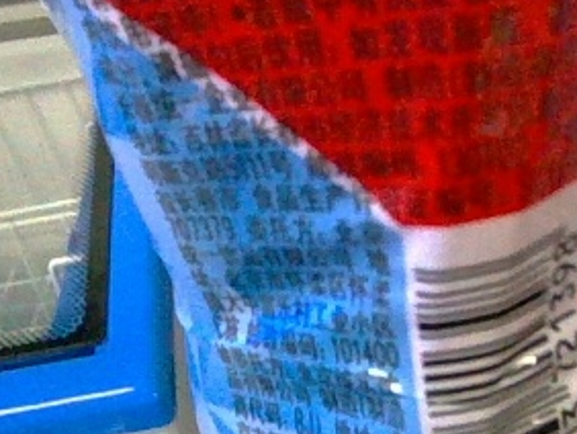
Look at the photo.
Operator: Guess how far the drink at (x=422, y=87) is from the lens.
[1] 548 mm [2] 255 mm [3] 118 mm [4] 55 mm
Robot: 4
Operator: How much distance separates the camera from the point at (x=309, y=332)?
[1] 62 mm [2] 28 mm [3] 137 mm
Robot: 1
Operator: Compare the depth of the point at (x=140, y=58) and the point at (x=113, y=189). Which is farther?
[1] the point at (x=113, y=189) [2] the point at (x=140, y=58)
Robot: 1
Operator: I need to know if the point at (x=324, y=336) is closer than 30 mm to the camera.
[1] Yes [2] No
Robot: 2
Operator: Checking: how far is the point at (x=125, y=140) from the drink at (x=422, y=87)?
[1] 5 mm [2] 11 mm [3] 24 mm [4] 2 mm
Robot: 3
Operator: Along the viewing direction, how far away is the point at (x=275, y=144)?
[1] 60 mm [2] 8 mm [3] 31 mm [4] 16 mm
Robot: 1
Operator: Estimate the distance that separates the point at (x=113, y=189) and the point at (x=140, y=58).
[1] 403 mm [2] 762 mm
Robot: 1
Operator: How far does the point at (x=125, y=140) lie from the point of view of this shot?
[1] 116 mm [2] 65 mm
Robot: 2
